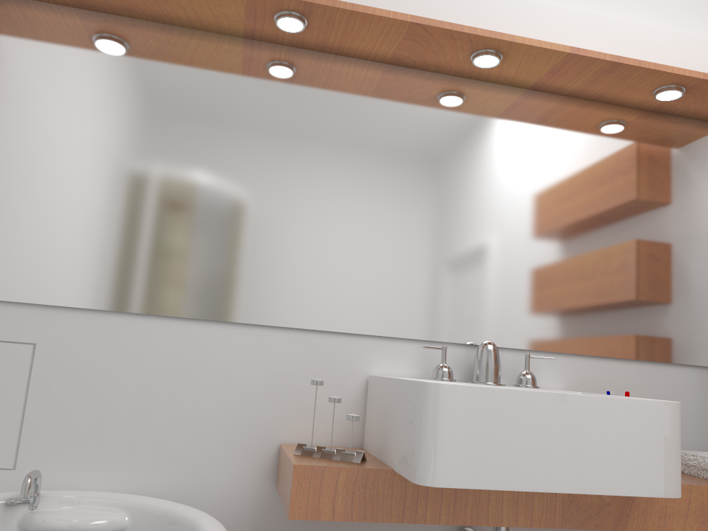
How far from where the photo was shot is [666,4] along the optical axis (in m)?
2.29

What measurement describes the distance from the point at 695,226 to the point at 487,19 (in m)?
1.03

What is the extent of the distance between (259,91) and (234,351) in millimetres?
801

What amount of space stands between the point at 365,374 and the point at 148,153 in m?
0.92

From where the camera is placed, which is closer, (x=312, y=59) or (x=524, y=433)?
(x=524, y=433)

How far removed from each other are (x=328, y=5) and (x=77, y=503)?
4.83 ft

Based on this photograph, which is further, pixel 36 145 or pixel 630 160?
pixel 630 160

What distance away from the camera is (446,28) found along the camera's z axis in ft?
5.82

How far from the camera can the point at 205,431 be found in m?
1.74

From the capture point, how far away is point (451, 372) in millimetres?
1810

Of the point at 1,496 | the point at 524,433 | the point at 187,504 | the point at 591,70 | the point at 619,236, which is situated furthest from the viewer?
the point at 619,236

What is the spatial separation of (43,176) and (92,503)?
90cm

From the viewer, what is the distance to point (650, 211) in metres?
2.13

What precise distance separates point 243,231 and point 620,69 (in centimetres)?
128

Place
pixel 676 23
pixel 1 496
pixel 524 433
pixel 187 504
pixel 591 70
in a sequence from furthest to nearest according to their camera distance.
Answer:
pixel 676 23 → pixel 591 70 → pixel 187 504 → pixel 1 496 → pixel 524 433

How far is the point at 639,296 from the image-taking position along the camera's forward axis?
207 cm

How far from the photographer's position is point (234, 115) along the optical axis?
6.16 feet

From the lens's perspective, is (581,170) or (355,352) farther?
(581,170)

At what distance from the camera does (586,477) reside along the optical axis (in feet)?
4.48

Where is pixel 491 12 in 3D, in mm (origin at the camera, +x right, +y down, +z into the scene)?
(442, -810, 1966)

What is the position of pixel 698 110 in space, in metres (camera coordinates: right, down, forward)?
(1.21, -0.54, 2.15)

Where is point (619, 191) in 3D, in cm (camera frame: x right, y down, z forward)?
(92, -26, 212)

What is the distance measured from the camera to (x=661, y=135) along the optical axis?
2185 mm
